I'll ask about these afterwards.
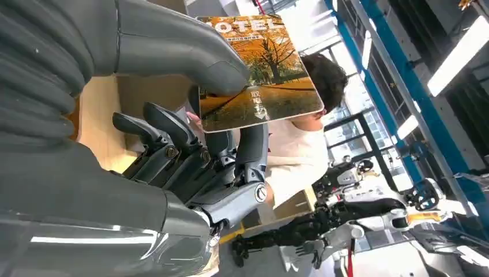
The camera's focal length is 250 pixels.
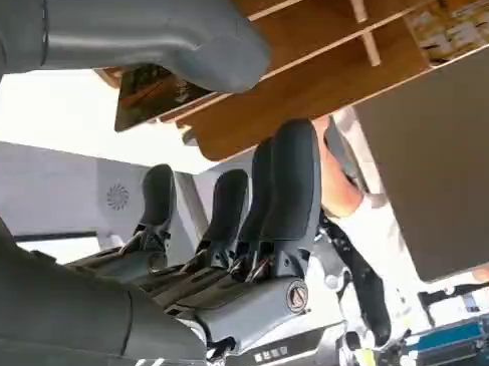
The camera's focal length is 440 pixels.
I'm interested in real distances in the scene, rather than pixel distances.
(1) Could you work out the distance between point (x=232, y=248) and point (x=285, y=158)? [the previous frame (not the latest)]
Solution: Approx. 1.48 meters
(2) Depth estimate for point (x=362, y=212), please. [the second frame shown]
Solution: Approx. 0.84 meters
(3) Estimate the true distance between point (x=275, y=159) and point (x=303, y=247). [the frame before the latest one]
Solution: Approx. 1.20 meters
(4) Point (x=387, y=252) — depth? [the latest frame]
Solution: Approx. 0.87 meters
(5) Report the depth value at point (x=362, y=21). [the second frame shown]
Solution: Approx. 0.18 meters
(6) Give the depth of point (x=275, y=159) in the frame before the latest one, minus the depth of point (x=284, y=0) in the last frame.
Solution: 0.77 meters
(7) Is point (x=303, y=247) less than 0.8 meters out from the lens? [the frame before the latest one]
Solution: No
